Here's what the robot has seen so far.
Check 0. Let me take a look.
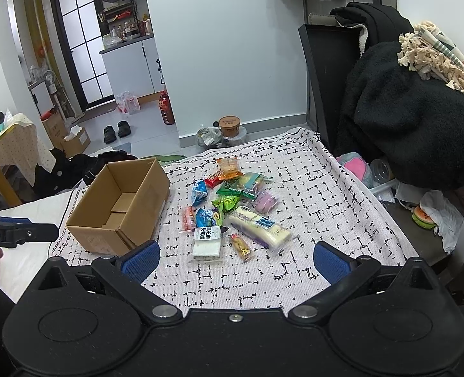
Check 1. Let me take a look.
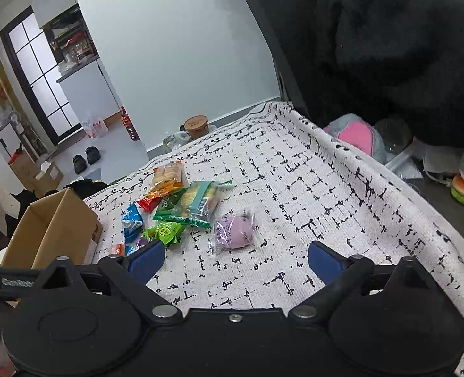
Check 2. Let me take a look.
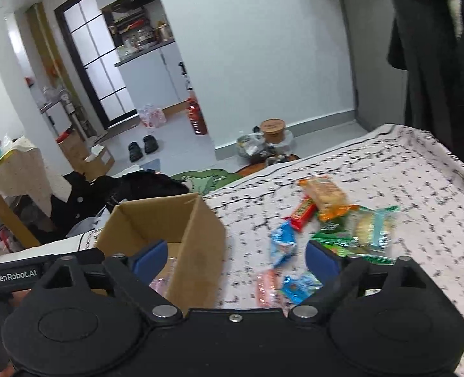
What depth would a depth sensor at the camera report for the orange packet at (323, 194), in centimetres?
28.6 centimeters
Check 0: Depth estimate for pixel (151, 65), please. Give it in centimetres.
226.3 centimeters
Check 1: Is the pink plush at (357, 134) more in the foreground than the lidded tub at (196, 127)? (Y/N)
Y
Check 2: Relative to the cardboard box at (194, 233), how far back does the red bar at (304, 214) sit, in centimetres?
5.8 centimeters
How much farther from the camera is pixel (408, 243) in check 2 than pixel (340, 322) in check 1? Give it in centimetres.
18.0 centimeters
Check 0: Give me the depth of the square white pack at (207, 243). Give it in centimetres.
40.8 centimeters
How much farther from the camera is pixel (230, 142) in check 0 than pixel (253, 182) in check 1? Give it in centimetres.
114.8 centimeters
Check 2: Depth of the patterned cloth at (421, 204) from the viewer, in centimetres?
26.1 centimeters
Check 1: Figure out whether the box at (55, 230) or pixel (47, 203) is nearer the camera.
the box at (55, 230)
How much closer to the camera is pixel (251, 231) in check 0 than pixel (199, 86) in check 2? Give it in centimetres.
80.2 centimeters
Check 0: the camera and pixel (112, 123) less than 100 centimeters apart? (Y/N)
N
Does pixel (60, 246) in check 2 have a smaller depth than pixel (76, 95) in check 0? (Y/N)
Y
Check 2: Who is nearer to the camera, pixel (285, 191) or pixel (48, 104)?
pixel (285, 191)
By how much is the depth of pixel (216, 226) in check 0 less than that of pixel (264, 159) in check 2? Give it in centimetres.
84.9 centimeters
